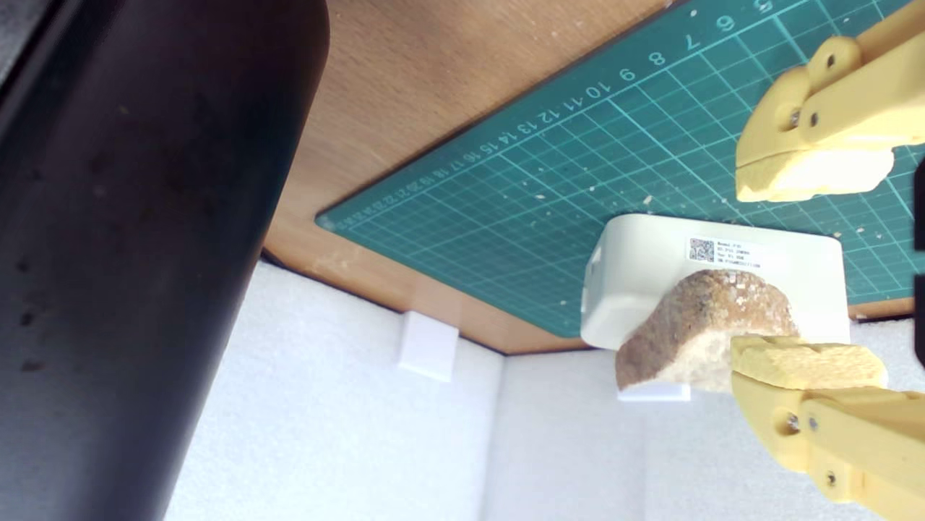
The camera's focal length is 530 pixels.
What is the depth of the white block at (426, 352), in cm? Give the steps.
Physical size ≈ 6.6 cm
Opposite edges: (423, 374), (432, 318)
Apparent size = sqrt((432 - 423)^2 + (374 - 318)^2) = 57 px
Distance = focal length * physical size / apparent size = 530 * 6.6 / 57 = 61.4 cm
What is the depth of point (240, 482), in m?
0.495
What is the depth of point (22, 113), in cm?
10.6
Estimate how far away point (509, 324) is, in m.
0.602
